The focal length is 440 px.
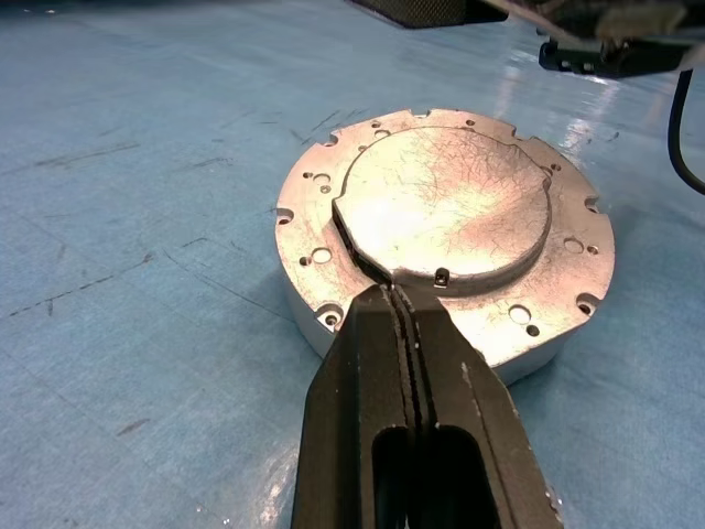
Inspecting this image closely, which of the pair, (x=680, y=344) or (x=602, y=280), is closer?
(x=602, y=280)

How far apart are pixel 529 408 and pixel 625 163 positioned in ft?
0.757

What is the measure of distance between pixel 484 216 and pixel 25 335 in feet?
0.449

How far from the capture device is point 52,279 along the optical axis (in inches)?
5.61

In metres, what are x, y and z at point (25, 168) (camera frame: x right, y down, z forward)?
(-0.147, -0.046, 0.194)

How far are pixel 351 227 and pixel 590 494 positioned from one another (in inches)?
3.59

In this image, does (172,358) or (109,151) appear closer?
(172,358)

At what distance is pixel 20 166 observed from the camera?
0.194 metres

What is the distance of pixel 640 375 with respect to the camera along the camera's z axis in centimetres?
14.1

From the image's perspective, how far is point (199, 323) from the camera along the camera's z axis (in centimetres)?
13.6

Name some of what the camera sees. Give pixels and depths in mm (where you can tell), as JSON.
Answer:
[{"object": "lid", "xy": [447, 205], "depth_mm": 127}, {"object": "housing", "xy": [332, 321]}]

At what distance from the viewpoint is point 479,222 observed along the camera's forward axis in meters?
0.123

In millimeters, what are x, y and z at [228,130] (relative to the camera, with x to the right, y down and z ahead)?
(-71, -79, 248)

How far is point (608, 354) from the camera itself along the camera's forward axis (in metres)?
0.146

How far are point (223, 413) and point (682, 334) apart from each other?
16.3 centimetres

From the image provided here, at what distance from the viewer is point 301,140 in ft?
0.819

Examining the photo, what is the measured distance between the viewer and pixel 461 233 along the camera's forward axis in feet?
0.395

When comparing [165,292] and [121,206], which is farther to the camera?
[121,206]
